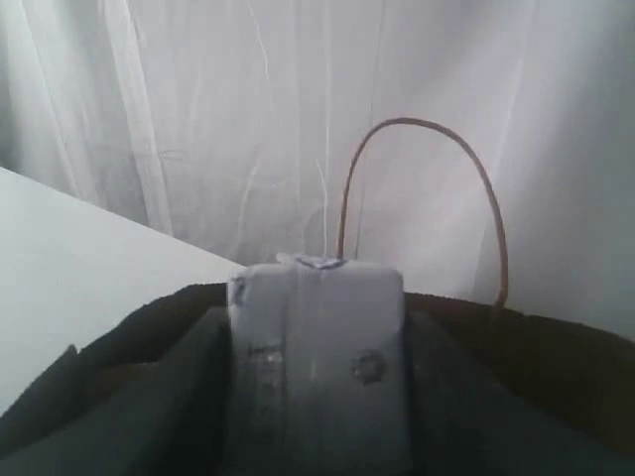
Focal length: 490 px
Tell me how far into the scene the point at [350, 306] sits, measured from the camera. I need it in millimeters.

101 millimeters

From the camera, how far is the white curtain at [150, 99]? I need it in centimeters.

76.0 centimeters

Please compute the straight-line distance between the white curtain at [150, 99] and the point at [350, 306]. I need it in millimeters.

738 millimeters

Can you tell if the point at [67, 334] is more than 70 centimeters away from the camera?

no

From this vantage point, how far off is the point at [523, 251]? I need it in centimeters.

53.4 centimeters

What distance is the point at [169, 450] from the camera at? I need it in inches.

2.8 inches

